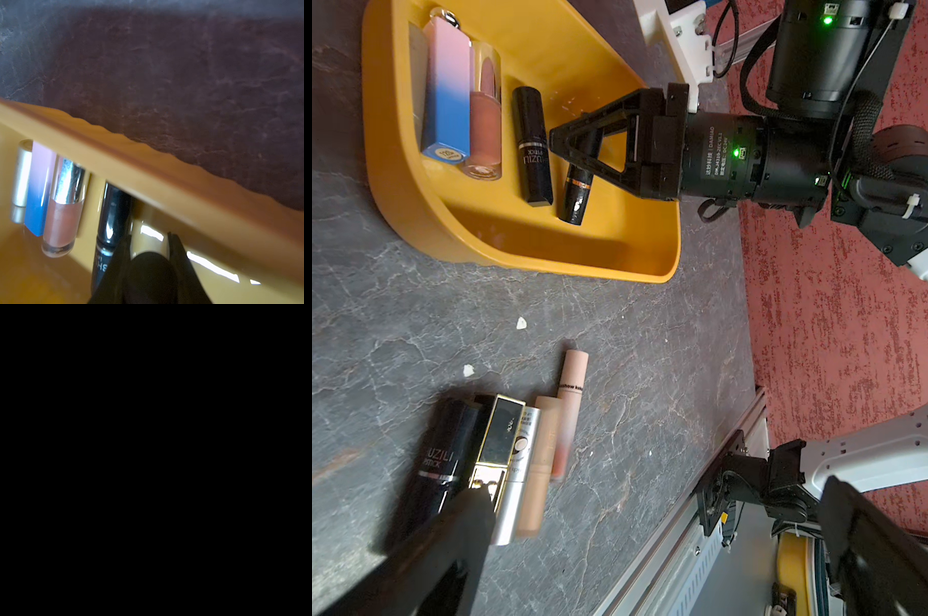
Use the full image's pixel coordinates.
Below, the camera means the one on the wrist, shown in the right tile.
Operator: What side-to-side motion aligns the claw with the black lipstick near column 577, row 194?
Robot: left by 2.5in
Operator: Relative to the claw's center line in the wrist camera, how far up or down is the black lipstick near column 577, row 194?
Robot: up by 1.5in
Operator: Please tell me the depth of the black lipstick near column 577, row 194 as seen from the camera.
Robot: 11.1in
